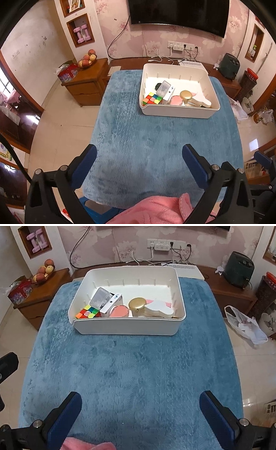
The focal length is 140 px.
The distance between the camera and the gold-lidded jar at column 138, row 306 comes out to 40.0cm.
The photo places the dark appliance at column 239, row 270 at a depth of 86.8cm.
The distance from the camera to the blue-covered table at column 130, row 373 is 33.9cm.
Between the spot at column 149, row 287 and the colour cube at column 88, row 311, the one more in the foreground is the colour cube at column 88, row 311.
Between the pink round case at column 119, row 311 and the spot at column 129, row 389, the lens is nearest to the spot at column 129, row 389.
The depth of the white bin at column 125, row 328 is 36.9cm.
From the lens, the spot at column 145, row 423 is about 27.3cm away.
